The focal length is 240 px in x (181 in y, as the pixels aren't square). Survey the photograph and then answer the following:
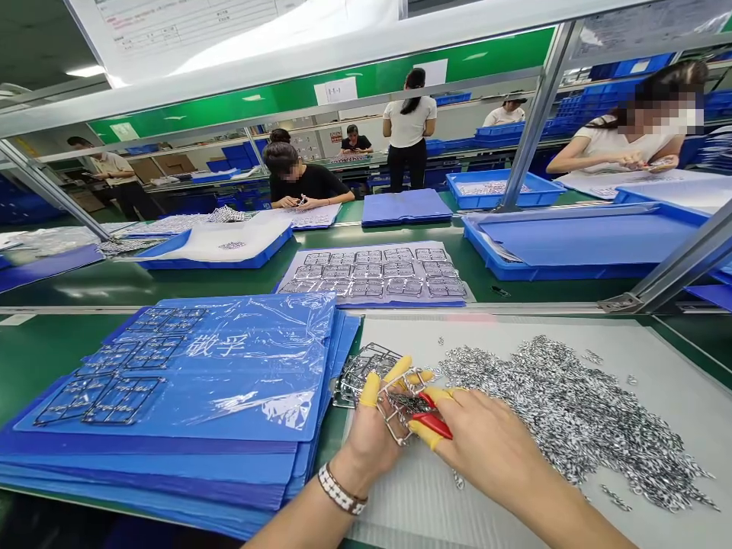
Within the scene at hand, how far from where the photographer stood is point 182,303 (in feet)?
1.99

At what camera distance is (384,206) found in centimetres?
114.6

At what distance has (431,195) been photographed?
119.4 centimetres

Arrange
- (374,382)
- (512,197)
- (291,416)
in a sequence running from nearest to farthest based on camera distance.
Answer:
(374,382) → (291,416) → (512,197)

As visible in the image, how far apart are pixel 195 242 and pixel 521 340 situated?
1.22m

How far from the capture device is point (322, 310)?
52.2 cm

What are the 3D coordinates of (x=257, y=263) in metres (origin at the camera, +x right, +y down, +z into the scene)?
(-0.384, -0.049, 0.797)

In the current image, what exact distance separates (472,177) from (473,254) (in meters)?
0.99

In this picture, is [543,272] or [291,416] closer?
[291,416]

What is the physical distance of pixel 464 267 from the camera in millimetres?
753

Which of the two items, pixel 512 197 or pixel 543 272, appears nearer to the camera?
pixel 543 272

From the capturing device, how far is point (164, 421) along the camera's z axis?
1.104 ft

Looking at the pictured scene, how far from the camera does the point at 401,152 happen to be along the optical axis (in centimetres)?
230.2

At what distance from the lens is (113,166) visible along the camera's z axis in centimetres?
249.3

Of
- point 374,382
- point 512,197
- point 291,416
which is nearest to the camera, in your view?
point 374,382

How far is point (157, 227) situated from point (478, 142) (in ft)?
10.35

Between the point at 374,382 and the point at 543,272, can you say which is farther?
the point at 543,272

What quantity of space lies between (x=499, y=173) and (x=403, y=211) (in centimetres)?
92.9

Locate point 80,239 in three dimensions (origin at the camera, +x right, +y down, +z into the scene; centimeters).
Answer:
(-177.5, -28.7, 130.2)

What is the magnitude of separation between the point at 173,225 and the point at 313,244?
2.45 m

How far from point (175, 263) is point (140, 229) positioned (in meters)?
0.95

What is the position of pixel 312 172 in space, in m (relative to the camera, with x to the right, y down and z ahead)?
(-0.302, -0.742, 1.262)

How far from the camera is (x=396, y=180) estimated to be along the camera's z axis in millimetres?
2556
